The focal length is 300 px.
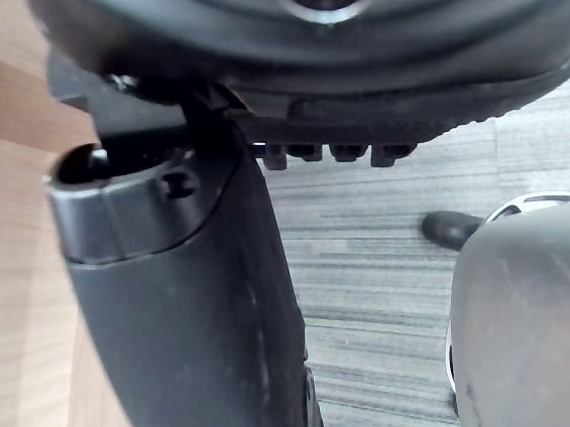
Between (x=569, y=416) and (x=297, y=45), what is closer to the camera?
(x=297, y=45)

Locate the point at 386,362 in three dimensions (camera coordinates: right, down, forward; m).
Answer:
(0.179, 0.261, 0.522)

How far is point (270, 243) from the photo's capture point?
0.241 ft

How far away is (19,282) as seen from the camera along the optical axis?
61.2 cm

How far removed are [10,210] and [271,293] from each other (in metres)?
0.706

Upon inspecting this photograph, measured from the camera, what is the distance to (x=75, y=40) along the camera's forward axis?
49 millimetres

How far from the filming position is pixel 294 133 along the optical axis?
7.5 cm

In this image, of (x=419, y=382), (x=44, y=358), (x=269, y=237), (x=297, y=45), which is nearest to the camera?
(x=297, y=45)

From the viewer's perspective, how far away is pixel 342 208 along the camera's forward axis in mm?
577

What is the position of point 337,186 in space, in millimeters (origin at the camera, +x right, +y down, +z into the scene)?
(102, -51, 585)

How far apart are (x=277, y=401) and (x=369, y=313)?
51.4 centimetres

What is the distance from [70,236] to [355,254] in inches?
21.15

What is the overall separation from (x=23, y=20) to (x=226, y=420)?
15.59 inches

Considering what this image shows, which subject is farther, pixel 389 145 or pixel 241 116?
pixel 389 145

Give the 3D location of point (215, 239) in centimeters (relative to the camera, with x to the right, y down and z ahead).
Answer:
(-1.3, 0.5, 5.8)

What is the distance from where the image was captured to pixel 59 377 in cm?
73.9

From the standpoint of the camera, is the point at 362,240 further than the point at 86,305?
Yes

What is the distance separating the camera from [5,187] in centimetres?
55.4

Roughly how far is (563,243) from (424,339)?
0.484 m

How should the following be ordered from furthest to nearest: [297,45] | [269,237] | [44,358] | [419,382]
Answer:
[44,358] → [419,382] → [269,237] → [297,45]

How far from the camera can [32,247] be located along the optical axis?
2.073 ft

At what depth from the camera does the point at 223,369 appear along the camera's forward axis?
0.062 meters

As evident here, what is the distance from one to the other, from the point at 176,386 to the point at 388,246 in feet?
1.706
